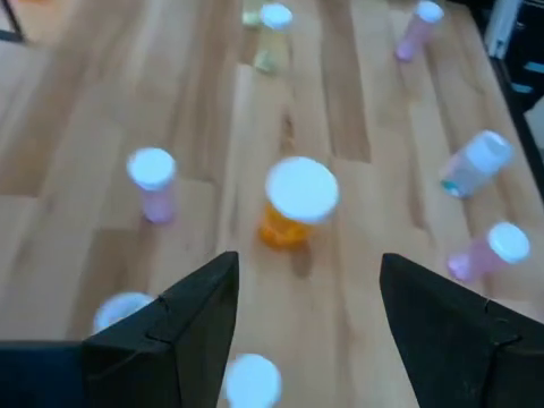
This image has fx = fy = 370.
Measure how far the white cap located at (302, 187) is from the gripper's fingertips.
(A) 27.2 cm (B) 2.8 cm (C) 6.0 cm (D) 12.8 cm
(D)
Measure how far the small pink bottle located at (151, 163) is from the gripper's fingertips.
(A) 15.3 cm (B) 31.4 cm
(A)
